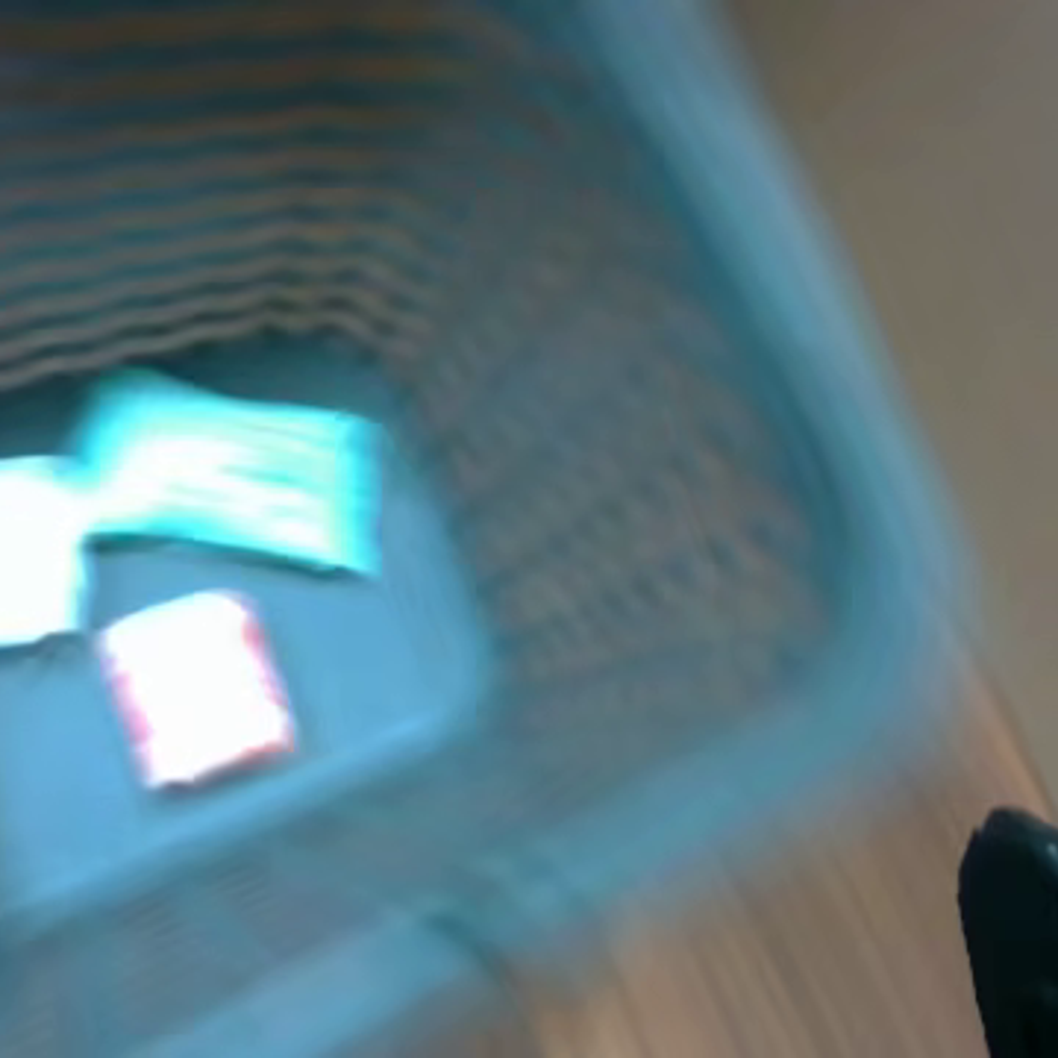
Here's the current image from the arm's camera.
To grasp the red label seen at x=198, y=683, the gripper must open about 7.0 cm.
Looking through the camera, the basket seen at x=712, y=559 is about 34.4 cm away.
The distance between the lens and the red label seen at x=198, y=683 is 42.0 cm.
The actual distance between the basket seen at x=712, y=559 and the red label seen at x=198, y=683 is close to 22.8 cm.
